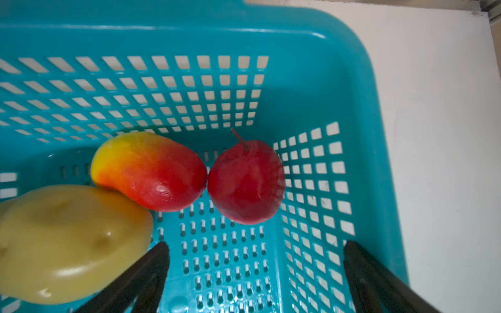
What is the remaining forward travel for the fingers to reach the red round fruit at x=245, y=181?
about 1.5 inches

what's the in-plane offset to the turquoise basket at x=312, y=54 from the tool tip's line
right: 1.1 inches and up: 3.5 inches

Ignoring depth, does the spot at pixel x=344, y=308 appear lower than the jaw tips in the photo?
yes

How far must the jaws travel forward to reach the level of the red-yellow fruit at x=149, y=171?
about 1.6 inches

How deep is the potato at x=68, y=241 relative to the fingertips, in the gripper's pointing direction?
about 0.4 inches

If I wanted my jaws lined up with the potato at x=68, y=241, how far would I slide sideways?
left: 4.4 inches

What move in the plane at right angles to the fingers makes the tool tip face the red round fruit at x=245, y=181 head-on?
left: 0.2 inches and up: 0.6 inches

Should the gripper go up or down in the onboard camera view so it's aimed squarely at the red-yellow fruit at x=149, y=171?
up

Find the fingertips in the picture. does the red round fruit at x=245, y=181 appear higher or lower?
higher

